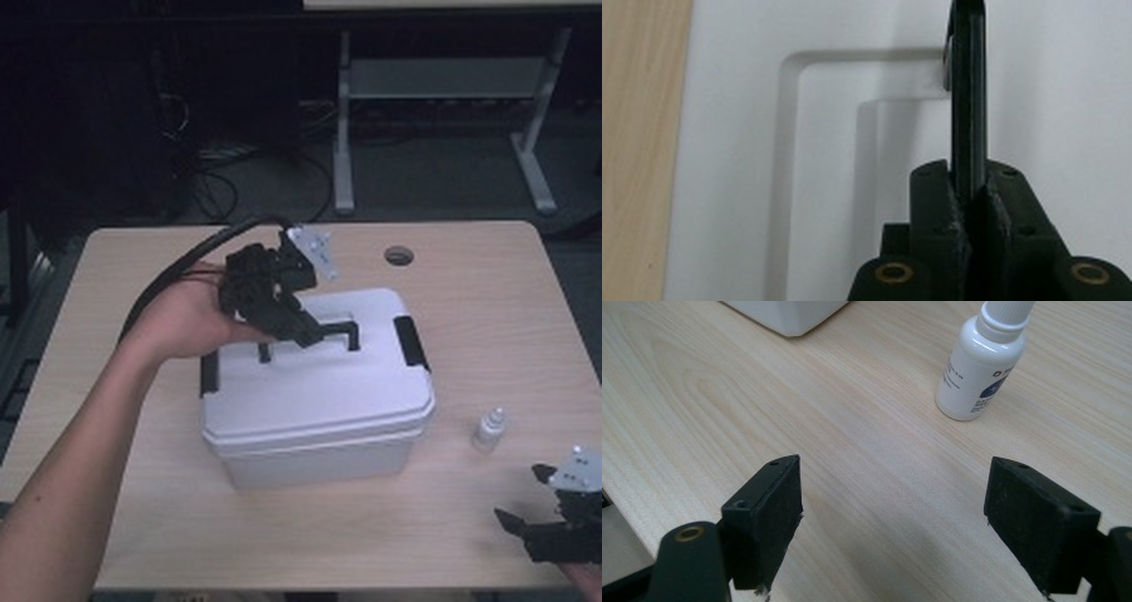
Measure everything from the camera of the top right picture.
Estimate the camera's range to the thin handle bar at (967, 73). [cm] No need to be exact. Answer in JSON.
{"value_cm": 11}

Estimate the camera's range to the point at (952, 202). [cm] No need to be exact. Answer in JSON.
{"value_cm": 9}

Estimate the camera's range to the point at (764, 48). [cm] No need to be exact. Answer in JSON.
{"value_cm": 20}

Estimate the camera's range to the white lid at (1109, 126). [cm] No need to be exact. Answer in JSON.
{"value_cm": 18}

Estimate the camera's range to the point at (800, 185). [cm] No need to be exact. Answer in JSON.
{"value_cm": 20}

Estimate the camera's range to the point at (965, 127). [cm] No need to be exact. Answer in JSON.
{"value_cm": 10}

